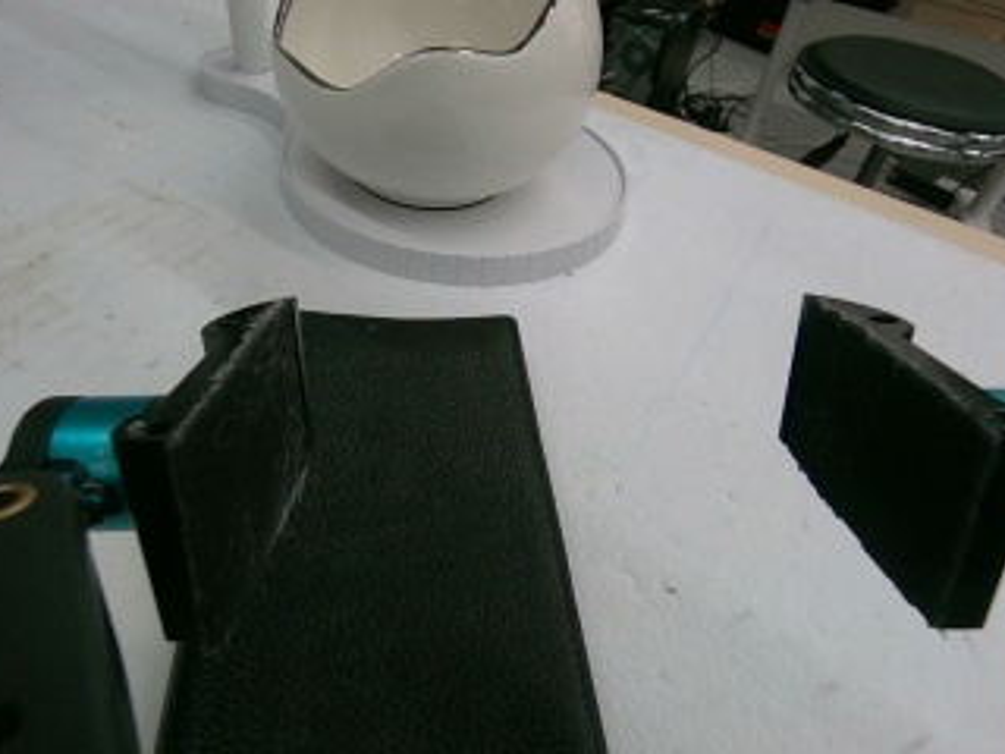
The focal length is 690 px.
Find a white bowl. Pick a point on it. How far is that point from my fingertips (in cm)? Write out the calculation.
Where the fingertips would meet: pixel (546, 416), depth ≈ 11.2 cm
White bowl: pixel (434, 86), depth ≈ 22.9 cm
Forward = object depth - fingertip depth = 22.9 - 11.2 = 11.7 cm
Right of the fingertips ≈ -2.8 cm
Down from the fingertips ≈ -10.4 cm
Distance = sqrt(forward^2 + right^2 + down^2) = sqrt(11.7^2 + (-2.8)^2 + (-10.4)^2) = 15.9 cm
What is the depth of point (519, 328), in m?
0.268
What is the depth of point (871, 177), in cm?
104.5
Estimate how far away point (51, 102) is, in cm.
35.3
